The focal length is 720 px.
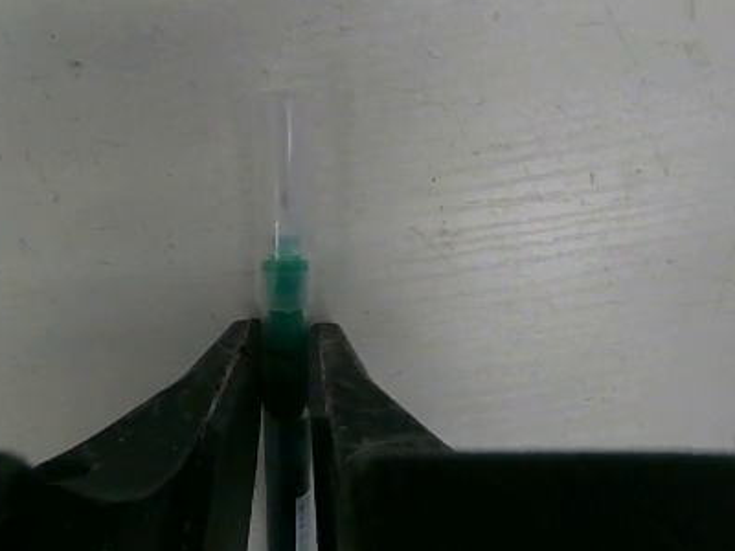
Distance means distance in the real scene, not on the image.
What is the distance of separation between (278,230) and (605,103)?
68 millimetres

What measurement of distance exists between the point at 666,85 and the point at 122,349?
0.120 m

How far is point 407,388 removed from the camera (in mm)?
158

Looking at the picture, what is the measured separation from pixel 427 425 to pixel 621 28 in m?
0.090

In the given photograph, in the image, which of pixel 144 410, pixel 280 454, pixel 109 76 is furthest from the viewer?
pixel 280 454

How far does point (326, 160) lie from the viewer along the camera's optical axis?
13.9cm

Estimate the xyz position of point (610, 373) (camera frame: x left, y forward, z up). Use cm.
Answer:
(-5.3, 16.1, -2.1)

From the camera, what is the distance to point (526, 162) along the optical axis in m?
0.143

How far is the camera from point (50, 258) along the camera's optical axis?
0.460 ft

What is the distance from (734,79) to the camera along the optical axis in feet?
0.464

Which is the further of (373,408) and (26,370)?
(26,370)

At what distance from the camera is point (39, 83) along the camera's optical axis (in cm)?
12.9

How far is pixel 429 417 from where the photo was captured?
0.161 m

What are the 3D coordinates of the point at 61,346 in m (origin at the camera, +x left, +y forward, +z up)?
(0.064, 0.147, -0.015)

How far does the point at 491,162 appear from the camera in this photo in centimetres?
14.2

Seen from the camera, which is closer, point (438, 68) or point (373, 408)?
point (373, 408)

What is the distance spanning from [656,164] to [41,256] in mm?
124

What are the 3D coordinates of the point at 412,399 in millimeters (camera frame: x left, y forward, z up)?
(-10, 159, -27)

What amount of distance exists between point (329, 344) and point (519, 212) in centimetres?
4.8

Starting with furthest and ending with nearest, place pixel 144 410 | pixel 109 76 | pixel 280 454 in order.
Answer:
pixel 280 454 → pixel 109 76 → pixel 144 410

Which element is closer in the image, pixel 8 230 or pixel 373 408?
pixel 373 408

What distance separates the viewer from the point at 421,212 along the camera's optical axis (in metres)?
0.145

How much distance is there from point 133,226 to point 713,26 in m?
0.117
